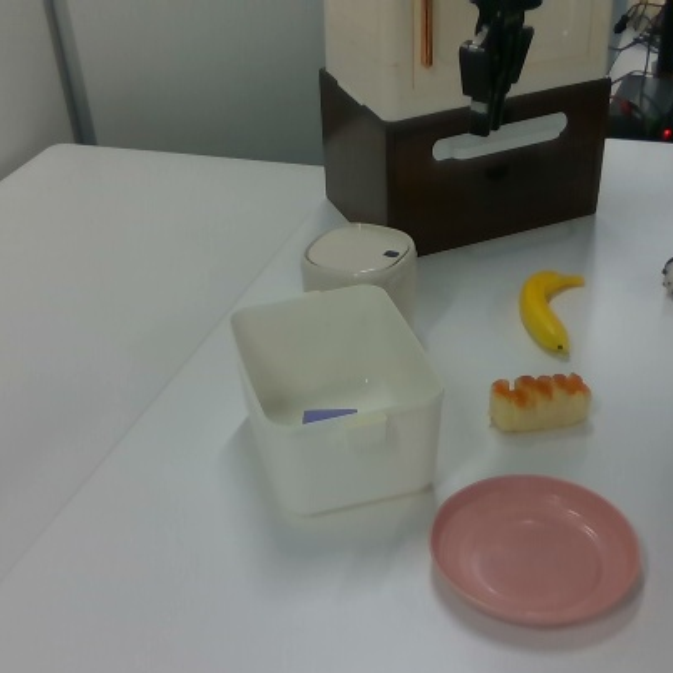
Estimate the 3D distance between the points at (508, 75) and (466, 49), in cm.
8.6
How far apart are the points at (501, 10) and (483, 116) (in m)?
0.11
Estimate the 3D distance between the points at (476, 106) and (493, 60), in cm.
4.9
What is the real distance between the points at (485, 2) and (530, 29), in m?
0.10
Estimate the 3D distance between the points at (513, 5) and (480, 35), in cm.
4.1
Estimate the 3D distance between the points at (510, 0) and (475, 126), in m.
0.13
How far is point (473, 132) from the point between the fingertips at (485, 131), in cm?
1.8
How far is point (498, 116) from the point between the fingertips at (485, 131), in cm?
2.0
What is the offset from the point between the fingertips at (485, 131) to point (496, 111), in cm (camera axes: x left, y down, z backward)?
-1.2, -2.0, 0.5
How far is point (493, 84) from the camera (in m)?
1.02
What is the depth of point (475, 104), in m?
1.04
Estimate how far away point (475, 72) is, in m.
0.99
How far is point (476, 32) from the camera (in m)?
0.99
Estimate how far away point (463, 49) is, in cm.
98.2
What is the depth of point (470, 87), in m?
1.02
